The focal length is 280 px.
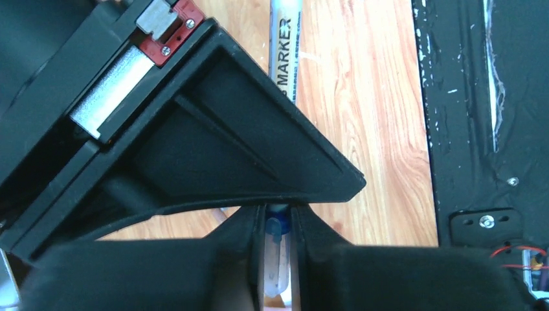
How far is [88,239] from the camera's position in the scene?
0.306ft

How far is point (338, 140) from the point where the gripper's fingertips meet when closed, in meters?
0.197

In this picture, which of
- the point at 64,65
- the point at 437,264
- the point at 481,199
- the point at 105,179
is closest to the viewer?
the point at 437,264

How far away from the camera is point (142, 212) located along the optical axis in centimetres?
9.4

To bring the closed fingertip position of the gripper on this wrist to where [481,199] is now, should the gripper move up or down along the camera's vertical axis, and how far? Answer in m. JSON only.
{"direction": "down", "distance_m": 0.027}

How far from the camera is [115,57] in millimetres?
75

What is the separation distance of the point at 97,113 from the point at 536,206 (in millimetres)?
403

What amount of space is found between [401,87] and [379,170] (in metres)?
0.097

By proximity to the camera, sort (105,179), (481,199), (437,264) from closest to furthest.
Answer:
(437,264) < (105,179) < (481,199)

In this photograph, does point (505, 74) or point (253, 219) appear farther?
point (505, 74)

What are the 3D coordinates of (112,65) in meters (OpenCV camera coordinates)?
(-0.046, -0.026, 0.076)

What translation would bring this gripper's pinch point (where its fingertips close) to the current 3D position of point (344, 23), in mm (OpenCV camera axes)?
(71, -164, 151)

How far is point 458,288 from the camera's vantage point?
3.1cm

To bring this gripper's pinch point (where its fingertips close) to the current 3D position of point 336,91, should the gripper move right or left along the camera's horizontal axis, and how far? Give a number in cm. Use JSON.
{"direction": "right", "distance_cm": 6.5}

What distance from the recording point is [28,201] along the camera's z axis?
3.49 inches

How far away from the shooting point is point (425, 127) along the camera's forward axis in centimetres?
30.9

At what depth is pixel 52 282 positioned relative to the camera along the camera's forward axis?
31 millimetres

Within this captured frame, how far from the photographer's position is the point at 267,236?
0.119 metres

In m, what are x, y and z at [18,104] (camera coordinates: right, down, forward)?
(-0.067, -0.014, 0.071)

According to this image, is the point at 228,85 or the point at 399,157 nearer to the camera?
the point at 228,85

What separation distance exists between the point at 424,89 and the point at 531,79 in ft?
0.323

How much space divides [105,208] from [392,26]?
12.11 inches

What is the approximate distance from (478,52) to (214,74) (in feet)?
1.003

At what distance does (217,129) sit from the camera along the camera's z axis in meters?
0.093

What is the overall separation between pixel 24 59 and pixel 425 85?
0.322m

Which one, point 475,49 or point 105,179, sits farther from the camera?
point 475,49

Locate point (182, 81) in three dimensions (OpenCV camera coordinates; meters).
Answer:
(-0.028, -0.022, 0.080)
